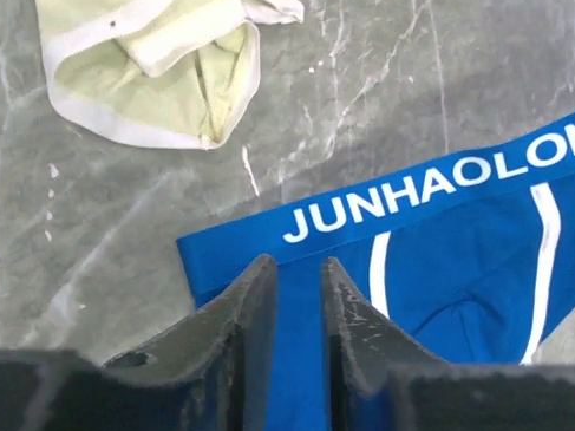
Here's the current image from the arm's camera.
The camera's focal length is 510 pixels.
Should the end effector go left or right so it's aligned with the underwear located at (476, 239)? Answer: right
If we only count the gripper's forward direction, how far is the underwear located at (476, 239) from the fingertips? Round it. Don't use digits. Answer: nine centimetres
